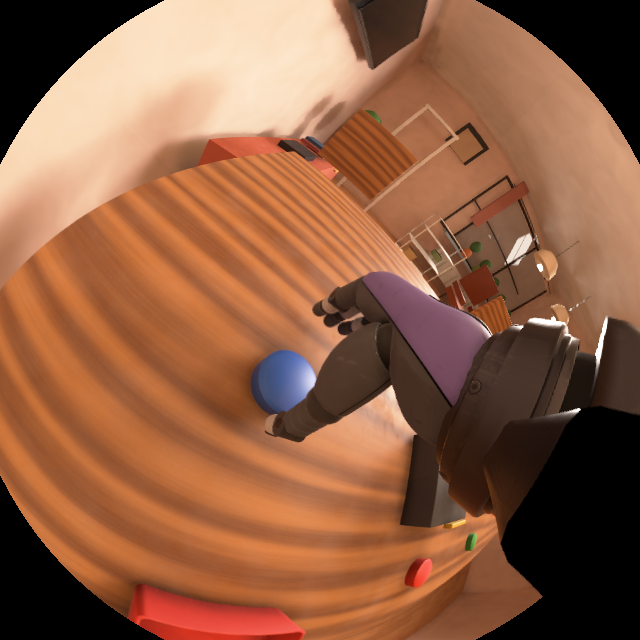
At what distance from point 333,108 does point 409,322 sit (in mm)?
3118

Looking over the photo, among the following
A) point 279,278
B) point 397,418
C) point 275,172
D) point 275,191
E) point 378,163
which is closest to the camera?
point 279,278

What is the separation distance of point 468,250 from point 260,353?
4.178m

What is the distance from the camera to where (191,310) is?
16.6cm

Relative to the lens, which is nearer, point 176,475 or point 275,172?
point 176,475

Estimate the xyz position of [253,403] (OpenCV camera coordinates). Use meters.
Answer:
(-0.057, 0.071, 0.168)

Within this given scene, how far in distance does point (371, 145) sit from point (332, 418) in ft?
3.982

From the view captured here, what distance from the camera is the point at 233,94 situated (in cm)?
64.5

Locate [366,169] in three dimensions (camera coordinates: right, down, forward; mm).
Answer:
(246, -796, 922)

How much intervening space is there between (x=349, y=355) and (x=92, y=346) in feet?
0.600

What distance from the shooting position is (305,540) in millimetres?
123

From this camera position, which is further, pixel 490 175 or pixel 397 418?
pixel 490 175

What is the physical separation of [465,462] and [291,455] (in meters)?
0.170

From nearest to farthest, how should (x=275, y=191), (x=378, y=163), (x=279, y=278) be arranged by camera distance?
(x=279, y=278)
(x=275, y=191)
(x=378, y=163)

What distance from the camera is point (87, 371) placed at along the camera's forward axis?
0.085 metres

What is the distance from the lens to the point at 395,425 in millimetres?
271

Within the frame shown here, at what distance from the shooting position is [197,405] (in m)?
0.137

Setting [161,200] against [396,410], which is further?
[396,410]

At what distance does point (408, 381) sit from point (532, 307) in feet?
20.111

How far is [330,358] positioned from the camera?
0.305ft

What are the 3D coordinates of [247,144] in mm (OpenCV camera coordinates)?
(-391, -948, 837)

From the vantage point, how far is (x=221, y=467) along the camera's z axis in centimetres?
12.4

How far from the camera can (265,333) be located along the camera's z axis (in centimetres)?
20.8
